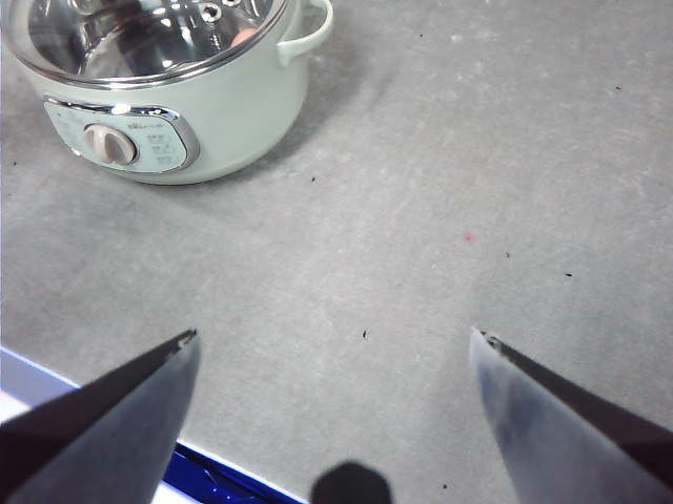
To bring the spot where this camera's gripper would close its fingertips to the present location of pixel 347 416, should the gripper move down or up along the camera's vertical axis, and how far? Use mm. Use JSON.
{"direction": "down", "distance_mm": 95}

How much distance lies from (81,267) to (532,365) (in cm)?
41.1

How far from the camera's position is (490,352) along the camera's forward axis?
0.120 metres

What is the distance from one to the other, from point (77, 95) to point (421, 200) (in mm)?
291

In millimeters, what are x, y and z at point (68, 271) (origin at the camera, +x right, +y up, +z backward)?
(-240, -18, -415)

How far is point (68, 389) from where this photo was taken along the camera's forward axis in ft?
1.209

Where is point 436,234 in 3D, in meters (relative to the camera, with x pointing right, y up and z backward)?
(0.083, 0.014, -0.429)

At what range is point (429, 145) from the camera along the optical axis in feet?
1.563

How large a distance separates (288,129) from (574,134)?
0.950ft

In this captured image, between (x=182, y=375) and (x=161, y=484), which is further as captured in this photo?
(x=161, y=484)

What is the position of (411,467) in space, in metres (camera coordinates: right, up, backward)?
(0.048, -0.156, -0.340)

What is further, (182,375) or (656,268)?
(656,268)

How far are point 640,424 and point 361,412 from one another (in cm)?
29.0

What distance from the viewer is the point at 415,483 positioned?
335 millimetres

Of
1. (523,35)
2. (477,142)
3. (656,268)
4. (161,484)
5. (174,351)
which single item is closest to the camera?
(174,351)

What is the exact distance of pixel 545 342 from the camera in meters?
0.381

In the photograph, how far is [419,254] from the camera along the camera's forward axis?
0.420 metres

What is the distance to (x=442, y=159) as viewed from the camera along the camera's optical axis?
468 mm

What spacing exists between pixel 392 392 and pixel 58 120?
33.4cm

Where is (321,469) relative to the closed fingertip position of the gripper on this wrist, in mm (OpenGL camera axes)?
(-18, -127, -217)

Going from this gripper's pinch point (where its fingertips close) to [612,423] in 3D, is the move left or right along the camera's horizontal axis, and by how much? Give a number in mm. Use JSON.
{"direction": "right", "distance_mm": 47}

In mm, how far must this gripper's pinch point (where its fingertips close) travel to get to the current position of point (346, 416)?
252

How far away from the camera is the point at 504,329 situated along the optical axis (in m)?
0.387

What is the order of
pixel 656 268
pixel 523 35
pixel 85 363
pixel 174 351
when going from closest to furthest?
1. pixel 174 351
2. pixel 85 363
3. pixel 656 268
4. pixel 523 35

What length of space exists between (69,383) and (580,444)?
38.9 centimetres

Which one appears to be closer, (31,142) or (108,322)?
(108,322)

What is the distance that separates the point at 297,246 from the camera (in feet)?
1.396
